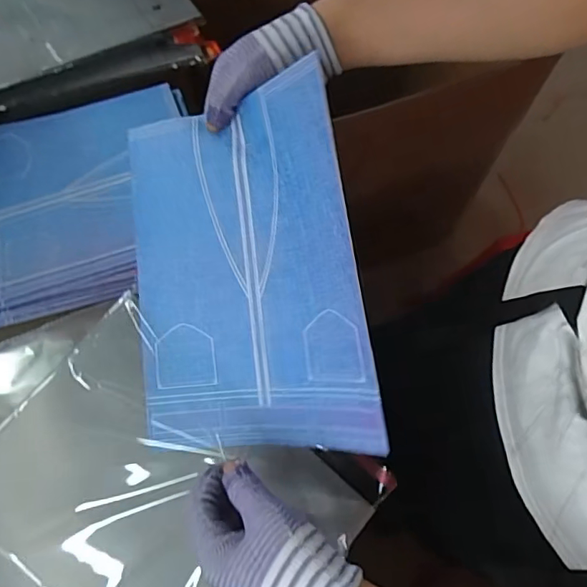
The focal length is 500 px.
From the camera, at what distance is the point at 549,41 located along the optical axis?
368mm

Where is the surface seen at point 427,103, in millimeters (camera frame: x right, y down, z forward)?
(224, -317, 836)

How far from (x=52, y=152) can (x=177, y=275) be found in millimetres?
291

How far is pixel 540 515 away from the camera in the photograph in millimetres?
366

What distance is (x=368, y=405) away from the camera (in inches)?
14.04

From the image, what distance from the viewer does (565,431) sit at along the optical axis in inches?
12.64

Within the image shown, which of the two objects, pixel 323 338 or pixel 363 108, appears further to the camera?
pixel 363 108

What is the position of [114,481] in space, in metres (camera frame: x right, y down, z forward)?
(-0.141, 0.148, 0.394)

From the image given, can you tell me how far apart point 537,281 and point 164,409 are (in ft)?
1.04

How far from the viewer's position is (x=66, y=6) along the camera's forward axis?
0.67 metres

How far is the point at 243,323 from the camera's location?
414 mm

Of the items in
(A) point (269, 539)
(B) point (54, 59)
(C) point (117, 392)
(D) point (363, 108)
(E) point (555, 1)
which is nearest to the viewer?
(A) point (269, 539)

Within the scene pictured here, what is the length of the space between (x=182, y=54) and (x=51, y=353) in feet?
1.39

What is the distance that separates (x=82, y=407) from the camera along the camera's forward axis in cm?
42.4

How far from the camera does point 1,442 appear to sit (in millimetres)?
422

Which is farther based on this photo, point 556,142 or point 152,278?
point 556,142

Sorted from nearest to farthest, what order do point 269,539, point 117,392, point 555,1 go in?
1. point 269,539
2. point 555,1
3. point 117,392

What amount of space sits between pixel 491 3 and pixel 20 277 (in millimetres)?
490

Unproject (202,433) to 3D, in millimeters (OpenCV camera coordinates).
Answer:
(-76, 117, 420)

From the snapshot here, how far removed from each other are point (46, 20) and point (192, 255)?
0.46 meters

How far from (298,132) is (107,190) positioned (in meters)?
0.31

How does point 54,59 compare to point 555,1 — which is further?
point 54,59

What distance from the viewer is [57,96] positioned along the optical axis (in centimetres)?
65.5
